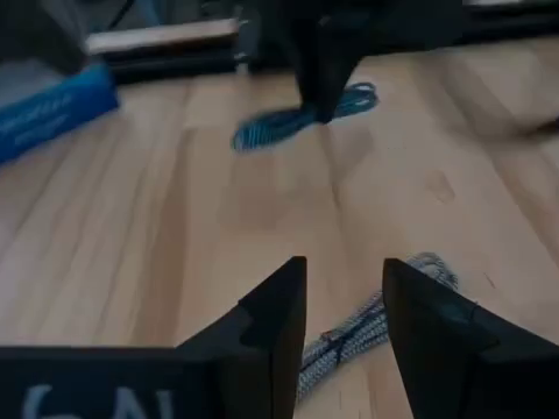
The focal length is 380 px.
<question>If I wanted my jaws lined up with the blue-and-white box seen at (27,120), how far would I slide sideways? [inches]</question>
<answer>11.5 in to the left</answer>
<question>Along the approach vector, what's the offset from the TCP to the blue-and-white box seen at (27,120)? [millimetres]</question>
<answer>275 mm</answer>
